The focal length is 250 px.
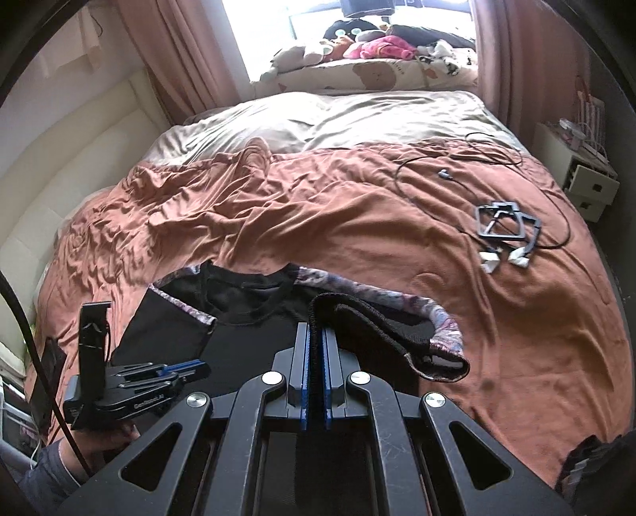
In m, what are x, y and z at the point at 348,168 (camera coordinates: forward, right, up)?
(0.508, 0.073, 0.219)

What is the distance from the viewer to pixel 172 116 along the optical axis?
1.10 meters

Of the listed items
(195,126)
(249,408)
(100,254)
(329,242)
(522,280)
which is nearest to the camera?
(249,408)

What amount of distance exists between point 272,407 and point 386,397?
0.04 metres

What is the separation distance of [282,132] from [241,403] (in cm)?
76.3

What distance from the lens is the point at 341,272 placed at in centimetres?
35.8

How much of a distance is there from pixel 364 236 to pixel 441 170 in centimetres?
24.9

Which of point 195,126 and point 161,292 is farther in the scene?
point 195,126

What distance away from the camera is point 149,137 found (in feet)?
3.48

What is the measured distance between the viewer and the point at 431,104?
0.71m

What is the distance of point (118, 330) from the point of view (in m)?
0.42

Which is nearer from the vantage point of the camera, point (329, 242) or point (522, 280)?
point (522, 280)

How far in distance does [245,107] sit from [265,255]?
2.725 ft

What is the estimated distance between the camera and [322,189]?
18.49 inches

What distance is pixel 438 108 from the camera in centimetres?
68.0

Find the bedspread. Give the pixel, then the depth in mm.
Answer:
[358,199], 406 mm

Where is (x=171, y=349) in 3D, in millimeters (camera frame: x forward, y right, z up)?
(350, -234, -130)

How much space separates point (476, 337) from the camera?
10.19 inches
